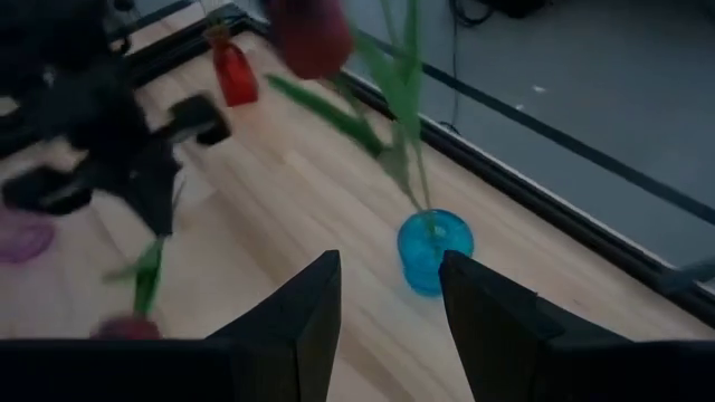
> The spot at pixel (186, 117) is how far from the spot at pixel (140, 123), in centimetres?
4.6 centimetres
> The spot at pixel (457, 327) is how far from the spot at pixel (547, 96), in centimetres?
193.8 centimetres
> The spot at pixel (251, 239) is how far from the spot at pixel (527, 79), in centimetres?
180.4 centimetres
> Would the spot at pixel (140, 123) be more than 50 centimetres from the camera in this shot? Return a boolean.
false
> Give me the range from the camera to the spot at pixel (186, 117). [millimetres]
313 millimetres
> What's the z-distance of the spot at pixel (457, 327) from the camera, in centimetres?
9.2 centimetres
